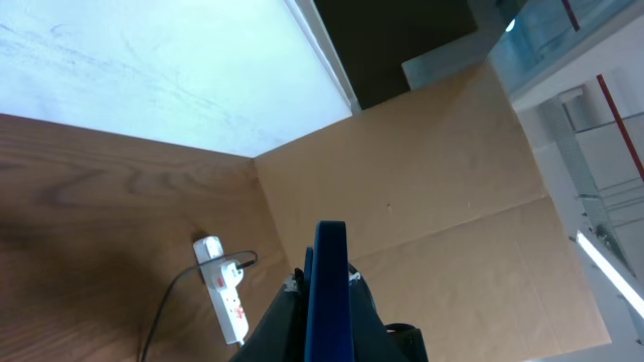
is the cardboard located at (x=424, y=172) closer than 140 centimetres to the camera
yes
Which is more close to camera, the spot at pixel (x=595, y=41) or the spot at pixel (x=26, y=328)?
the spot at pixel (x=26, y=328)
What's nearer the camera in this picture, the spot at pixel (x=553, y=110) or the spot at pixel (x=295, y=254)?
the spot at pixel (x=295, y=254)
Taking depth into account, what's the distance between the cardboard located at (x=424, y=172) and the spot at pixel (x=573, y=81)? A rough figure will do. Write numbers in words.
two hundred three centimetres
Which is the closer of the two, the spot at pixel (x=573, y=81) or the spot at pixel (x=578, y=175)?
the spot at pixel (x=573, y=81)
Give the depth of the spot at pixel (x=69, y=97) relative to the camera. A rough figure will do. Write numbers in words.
thirty-nine centimetres
